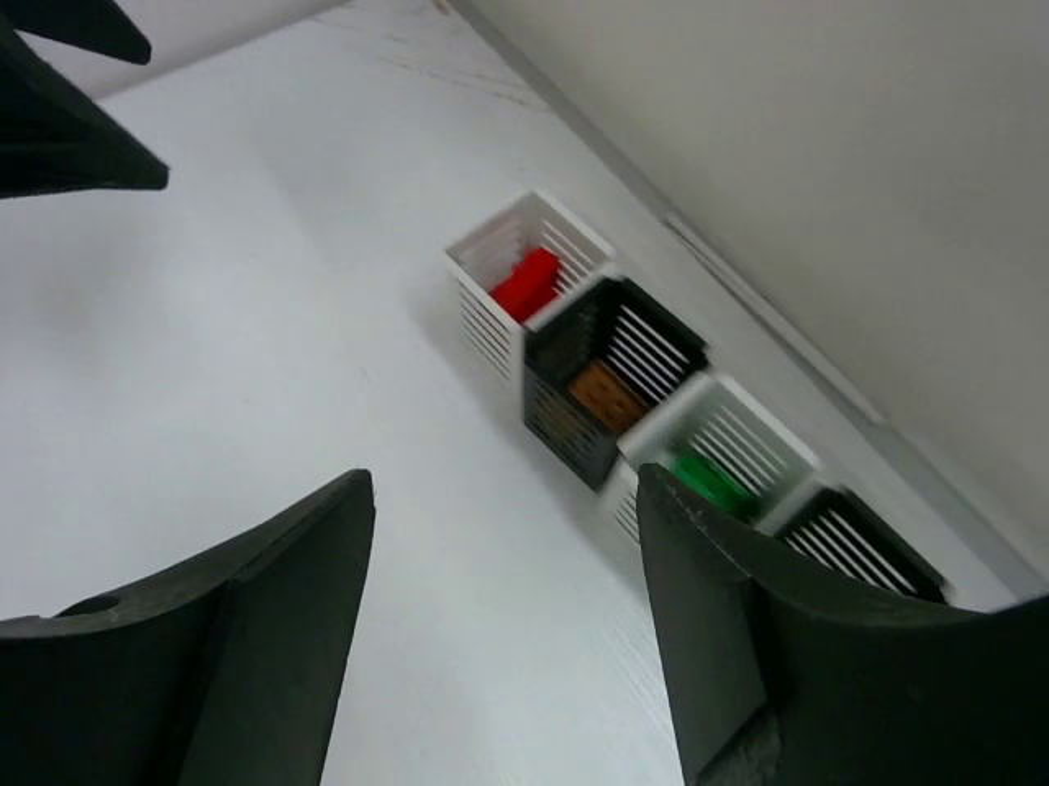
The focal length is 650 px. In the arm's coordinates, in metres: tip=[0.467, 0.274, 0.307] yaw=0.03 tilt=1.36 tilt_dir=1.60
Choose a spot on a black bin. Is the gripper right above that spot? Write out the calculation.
Black bin: pixel (613, 326)
Spot straight below the gripper: (509, 644)
Error right in the picture ≈ 0.065 m
Error up in the picture ≈ 0.180 m
Picture right, in the arm's axes = (cos(yaw), sin(yaw)) = (cos(0.03), sin(0.03)) = (1.000, 0.030)
Picture up, in the arm's axes = (-sin(yaw), cos(yaw)) = (-0.030, 1.000)
Move = error right · picture right + error up · picture up = 0.065 · (1.000, 0.030) + 0.180 · (-0.030, 1.000) = (0.060, 0.182) m
New position = tip + move = (0.467, 0.274) + (0.060, 0.182) = (0.527, 0.456) m
Distance to move = √(0.060² + 0.182²) = 0.192 m
Lined up (within 0.02 m)? 0.192 ≥ 0.02, so no
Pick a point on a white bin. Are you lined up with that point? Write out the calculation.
White bin: pixel (536, 221)
Spot straight below the gripper: (509, 644)
Error right in the picture ≈ 0.017 m
Error up in the picture ≈ 0.256 m
Picture right, in the arm's axes = (cos(yaw), sin(yaw)) = (cos(0.03), sin(0.03)) = (1.000, 0.030)
Picture up, in the arm's axes = (-sin(yaw), cos(yaw)) = (-0.030, 1.000)
Move = error right · picture right + error up · picture up = 0.017 · (1.000, 0.030) + 0.256 · (-0.030, 1.000) = (0.009, 0.257) m
New position = tip + move = (0.467, 0.274) + (0.009, 0.257) = (0.476, 0.531) m
Distance to move = √(0.009² + 0.257²) = 0.257 m
Lined up (within 0.02 m)? 0.257 ≥ 0.02, so no
